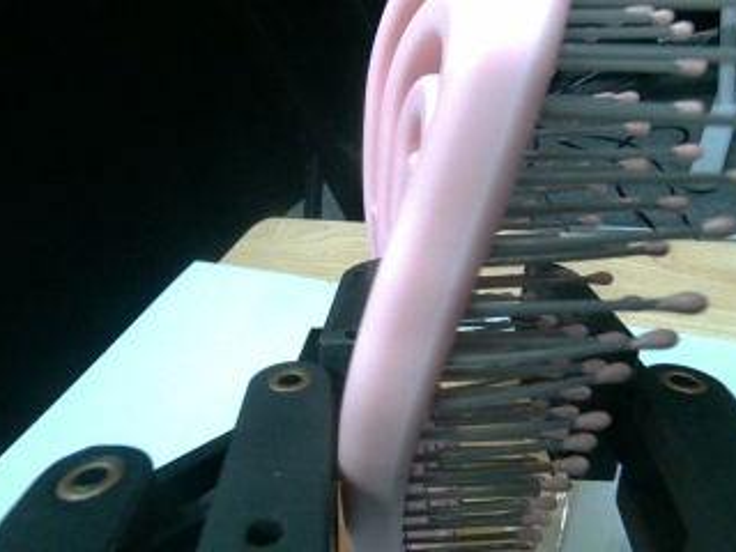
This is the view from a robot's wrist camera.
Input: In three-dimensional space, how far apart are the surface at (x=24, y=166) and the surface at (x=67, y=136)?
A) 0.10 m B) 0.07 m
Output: A
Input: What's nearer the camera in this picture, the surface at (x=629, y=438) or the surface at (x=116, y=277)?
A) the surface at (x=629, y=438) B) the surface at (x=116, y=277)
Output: A
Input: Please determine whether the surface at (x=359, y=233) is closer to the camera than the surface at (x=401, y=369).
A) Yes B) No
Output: B
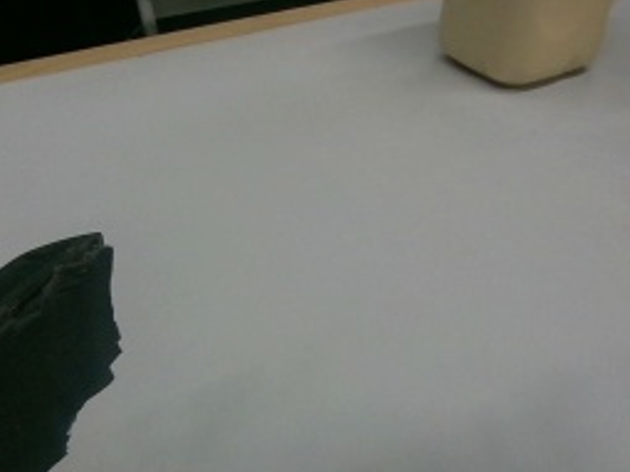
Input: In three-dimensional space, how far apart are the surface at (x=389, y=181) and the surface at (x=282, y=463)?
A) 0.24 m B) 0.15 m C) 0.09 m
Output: B
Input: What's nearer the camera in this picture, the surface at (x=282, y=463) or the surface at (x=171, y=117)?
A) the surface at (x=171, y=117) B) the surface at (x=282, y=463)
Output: B
